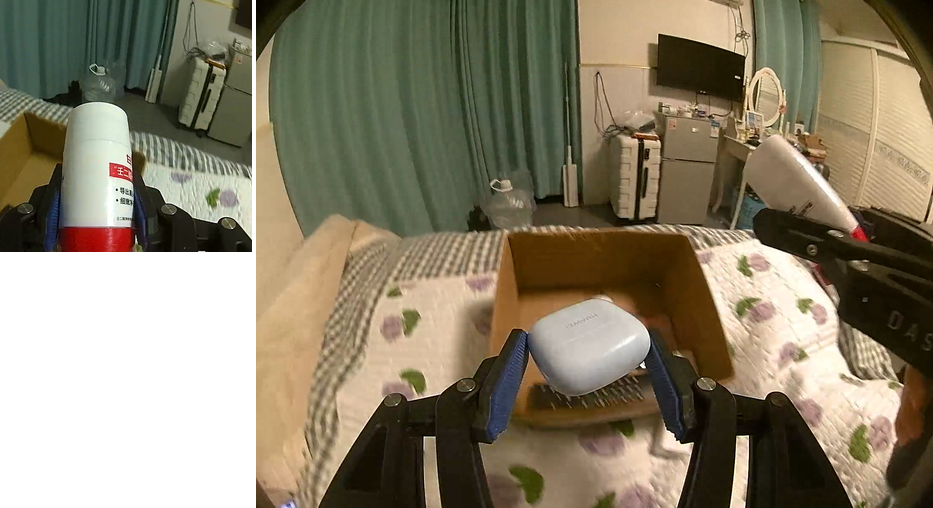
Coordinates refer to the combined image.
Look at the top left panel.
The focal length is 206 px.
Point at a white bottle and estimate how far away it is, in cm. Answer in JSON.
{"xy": [97, 176], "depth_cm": 8.6}
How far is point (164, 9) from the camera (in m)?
1.748
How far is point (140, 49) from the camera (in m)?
2.031
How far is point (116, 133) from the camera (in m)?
0.100
